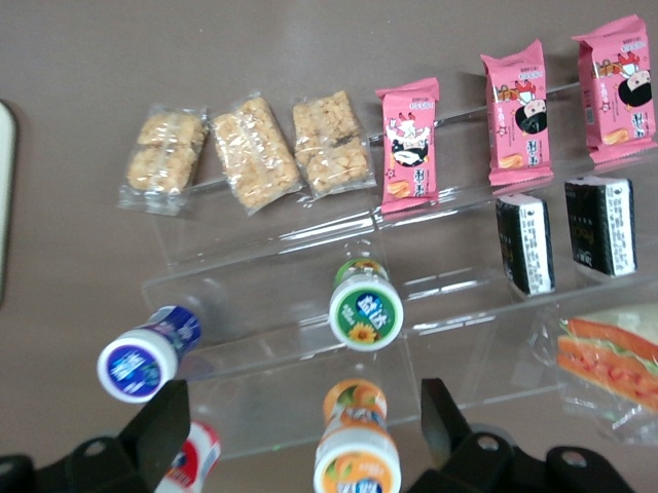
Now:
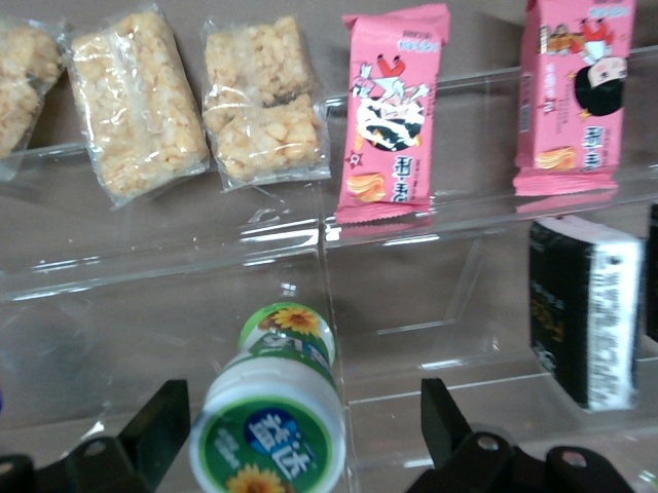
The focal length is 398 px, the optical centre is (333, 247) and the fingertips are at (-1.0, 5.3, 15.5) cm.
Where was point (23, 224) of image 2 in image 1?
[184, 233]
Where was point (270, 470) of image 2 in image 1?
[369, 325]
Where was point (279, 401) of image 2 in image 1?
[371, 289]
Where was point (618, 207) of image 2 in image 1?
[552, 186]
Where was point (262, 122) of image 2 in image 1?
[333, 157]
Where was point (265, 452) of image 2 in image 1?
[365, 315]
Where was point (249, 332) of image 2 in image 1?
[342, 274]
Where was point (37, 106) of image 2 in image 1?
[195, 160]
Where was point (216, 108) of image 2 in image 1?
[303, 150]
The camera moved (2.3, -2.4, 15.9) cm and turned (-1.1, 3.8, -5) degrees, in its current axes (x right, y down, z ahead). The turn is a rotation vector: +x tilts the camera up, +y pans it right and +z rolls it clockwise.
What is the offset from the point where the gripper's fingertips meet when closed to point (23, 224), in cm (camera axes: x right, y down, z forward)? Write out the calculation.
Match in image 1: (184, 233)
Lens distortion: small
Without the rotation = (184, 233) rotated by (1.1, -3.8, 5) degrees = (155, 210)
Shift in x = 155 - 23 = 132 px
Pixels from centre = 155 - 333 = -178 px
Depth = (focal length * move right - pixels from centre * move ahead) / shift = (398 * 2.3 - (-178) * 15.9) / 132 = (915.4 - (-2830.2)) / 132 = 3745.6 / 132 = 28.4 cm
Right of the camera ≈ -22.5 cm
Down from the camera ≈ -1.6 cm
From the fingertips = (right, down, depth) - fingertips = (-22.5, -1.6, 28.4) - (-1.0, 5.3, 15.5) = (-21.5, -6.9, 12.9) cm
Would the fingertips close on that exact spot? no
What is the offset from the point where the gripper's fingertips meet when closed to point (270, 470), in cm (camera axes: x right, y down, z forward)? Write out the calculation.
Match in image 1: (369, 325)
Lens distortion: small
Without the rotation = (369, 325) rotated by (1.1, -3.8, 5) degrees = (336, 319)
Shift in y = 319 - 470 = -151 px
Pixels from centre = 319 - 247 = 72 px
Depth = (focal length * move down - pixels from centre * move ahead) / shift = (398 * (-2.4) - 72 * 15.9) / (-151) = (-955.2 - 1144.8) / (-151) = -2100 / (-151) = 13.9 cm
Right of the camera = (x - centre x) * depth / focal length = (270 - 333) * 13.9 / 398 = -2.2 cm
Down from the camera = (y - centre y) * depth / focal length = (470 - 247) * 13.9 / 398 = 7.8 cm
From the fingertips = (right, down, depth) - fingertips = (-2.2, 7.8, 13.9) - (-1.0, 5.3, 15.5) = (-1.2, 2.5, -1.6) cm
Would the fingertips close on that exact spot? no
